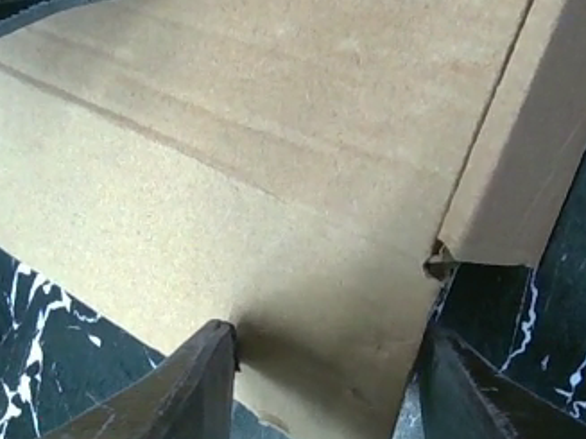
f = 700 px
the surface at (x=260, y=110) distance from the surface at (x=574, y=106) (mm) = 61
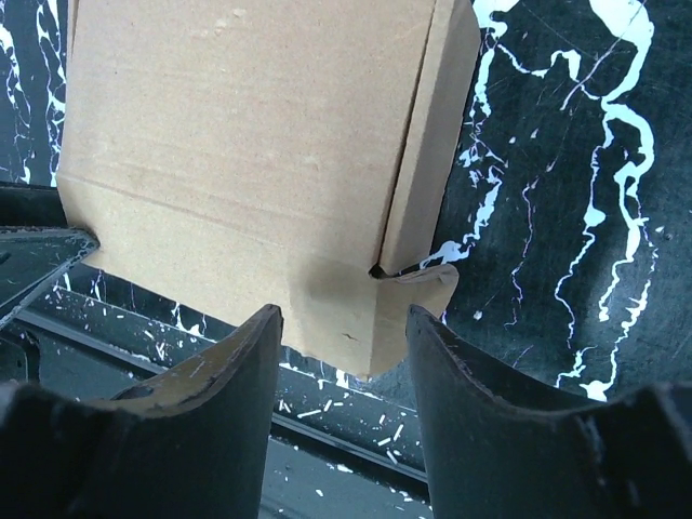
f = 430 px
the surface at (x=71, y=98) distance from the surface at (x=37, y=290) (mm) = 94
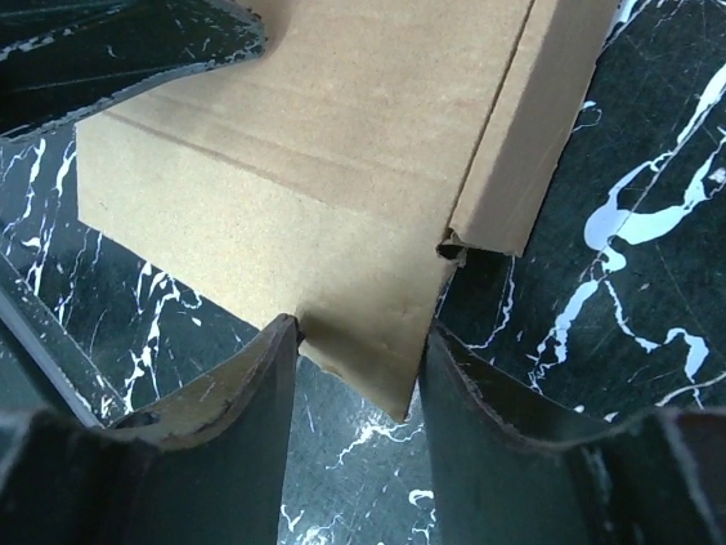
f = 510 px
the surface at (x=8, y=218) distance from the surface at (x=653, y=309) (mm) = 377
